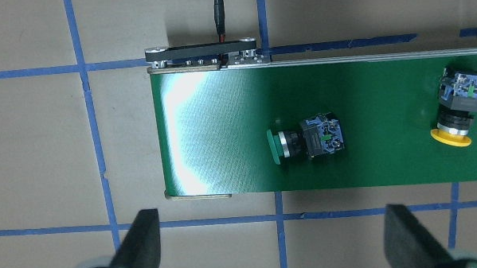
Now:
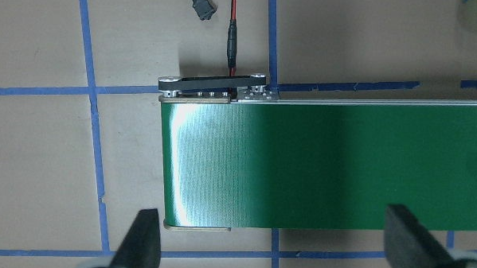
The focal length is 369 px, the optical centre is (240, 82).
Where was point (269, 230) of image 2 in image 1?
[272, 193]
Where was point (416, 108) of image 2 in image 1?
[413, 60]
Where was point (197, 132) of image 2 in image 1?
[190, 102]
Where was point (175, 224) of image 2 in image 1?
[176, 194]
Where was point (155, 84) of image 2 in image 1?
[144, 57]
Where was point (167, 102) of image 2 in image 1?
[156, 73]
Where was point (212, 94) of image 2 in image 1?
[201, 62]
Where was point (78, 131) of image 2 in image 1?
[73, 110]
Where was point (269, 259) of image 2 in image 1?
[274, 222]
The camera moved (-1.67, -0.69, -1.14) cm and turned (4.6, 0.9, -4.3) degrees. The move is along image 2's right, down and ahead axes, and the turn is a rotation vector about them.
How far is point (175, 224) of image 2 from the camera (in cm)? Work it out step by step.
Same point in image 1: (176, 194)
Lens distortion: small
Without the rotation = (176, 194) rotated by (-4.6, -0.9, 4.3) degrees = (159, 222)
Shift in x = 159 - 175 = -16 px
Pixels from centre = 159 - 240 = -81 px
Depth = (focal length × move right - pixels from centre × move ahead) / shift = (369 × (-1.67) - (-81) × (-1.14)) / (-16) = (-616.23 - 92.34) / (-16) = -708.57 / (-16) = 44.3 cm
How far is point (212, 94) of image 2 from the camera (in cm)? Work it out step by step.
Same point in image 1: (201, 62)
Lens distortion: small
Without the rotation = (201, 62) rotated by (-4.6, -0.9, 4.3) degrees = (196, 89)
Shift in x = 196 - 212 = -16 px
Pixels from centre = 196 - 240 = -44 px
Depth = (focal length × move right - pixels from centre × move ahead) / shift = (369 × (-1.67) - (-44) × (-1.14)) / (-16) = (-616.23 - 50.16) / (-16) = -666.39 / (-16) = 41.6 cm
